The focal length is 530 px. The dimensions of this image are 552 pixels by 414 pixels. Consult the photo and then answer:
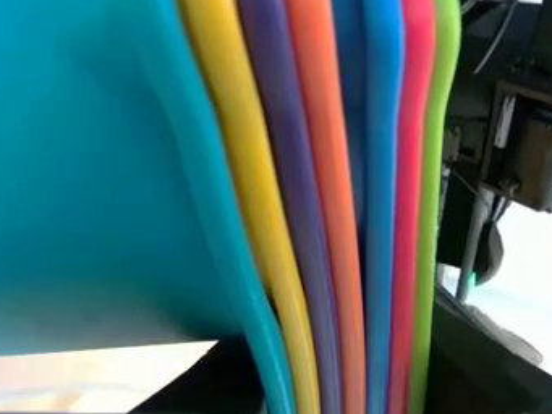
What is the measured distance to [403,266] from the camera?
0.072 meters

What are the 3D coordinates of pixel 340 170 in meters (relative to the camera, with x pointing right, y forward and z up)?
(0.008, 0.066, 0.005)

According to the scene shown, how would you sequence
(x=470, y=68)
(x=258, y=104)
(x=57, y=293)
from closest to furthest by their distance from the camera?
1. (x=258, y=104)
2. (x=57, y=293)
3. (x=470, y=68)

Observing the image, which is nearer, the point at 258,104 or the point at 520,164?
the point at 258,104

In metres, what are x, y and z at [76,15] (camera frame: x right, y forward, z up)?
(-0.024, 0.065, 0.023)

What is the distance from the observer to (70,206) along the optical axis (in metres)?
0.075

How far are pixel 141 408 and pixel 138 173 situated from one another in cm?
3.0

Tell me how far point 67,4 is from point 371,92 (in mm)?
39

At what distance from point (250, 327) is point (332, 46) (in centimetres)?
3.8

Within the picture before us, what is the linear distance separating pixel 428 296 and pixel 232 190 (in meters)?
0.034

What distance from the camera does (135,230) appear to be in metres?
0.075

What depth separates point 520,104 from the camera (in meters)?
0.332

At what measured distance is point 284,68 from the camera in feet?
0.195

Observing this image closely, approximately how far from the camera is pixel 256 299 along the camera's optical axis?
6.9 centimetres

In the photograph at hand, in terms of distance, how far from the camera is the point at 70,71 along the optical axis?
6.7 centimetres

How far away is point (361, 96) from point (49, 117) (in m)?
0.041

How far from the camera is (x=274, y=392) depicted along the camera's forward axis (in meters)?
0.067

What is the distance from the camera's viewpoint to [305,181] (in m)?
0.065

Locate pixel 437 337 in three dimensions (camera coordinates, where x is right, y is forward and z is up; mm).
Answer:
(25, 80, -20)

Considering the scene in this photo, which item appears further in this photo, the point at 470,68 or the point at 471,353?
the point at 470,68

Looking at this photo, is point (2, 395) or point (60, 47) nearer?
point (60, 47)

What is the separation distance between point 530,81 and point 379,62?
313 millimetres

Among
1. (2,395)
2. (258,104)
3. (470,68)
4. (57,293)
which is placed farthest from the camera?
(470,68)
